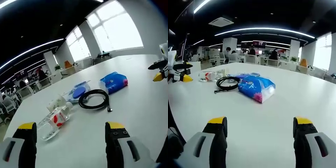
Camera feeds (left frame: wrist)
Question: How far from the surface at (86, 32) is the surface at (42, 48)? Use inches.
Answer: around 131.3 inches

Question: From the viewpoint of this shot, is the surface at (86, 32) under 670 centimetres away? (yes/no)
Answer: yes

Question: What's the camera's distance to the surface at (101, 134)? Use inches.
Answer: around 6.5 inches

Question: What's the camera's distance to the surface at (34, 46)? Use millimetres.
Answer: around 3440 millimetres

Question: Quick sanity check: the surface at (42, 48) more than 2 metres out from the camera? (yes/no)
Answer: yes

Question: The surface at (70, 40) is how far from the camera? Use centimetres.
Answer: around 419.4 centimetres

